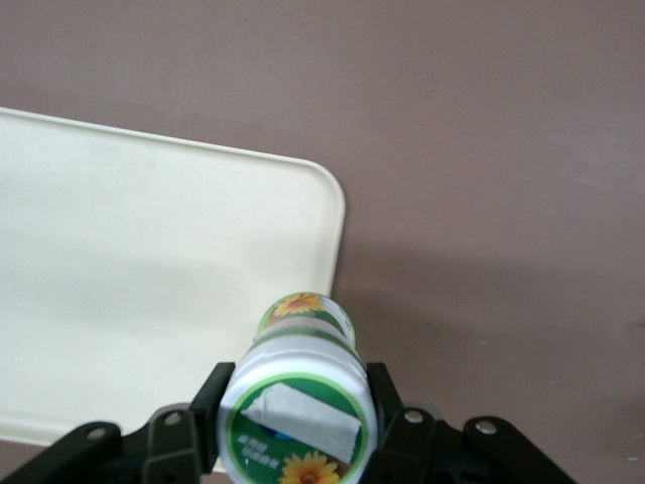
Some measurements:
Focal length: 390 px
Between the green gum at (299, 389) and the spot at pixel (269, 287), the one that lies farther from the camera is the spot at pixel (269, 287).
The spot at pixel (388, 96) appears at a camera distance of 11.4 inches.
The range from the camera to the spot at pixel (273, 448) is 4.8 inches.
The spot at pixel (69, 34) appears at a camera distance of 11.1 inches.
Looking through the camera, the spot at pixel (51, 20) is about 11.0 inches away.
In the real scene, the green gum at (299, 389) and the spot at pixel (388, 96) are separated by 9.2 inches, point to point.
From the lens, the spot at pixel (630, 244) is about 12.1 inches away.
